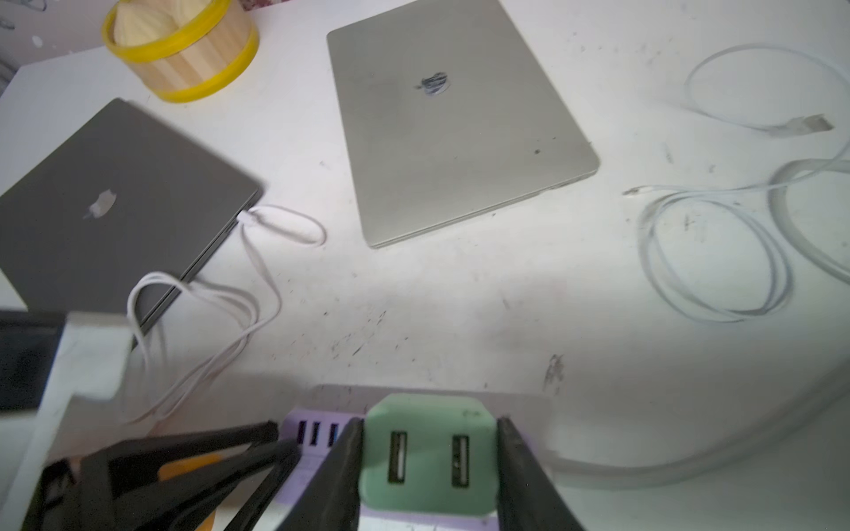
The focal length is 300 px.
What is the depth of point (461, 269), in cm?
25.0
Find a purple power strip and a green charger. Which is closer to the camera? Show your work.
Purple power strip: at (314, 428), depth ≈ 19.2 cm
Green charger: at (429, 469), depth ≈ 8.0 cm
Compare the depths: 8.0 < 19.2
Closer: green charger
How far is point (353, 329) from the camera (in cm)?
24.4
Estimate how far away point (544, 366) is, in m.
0.214
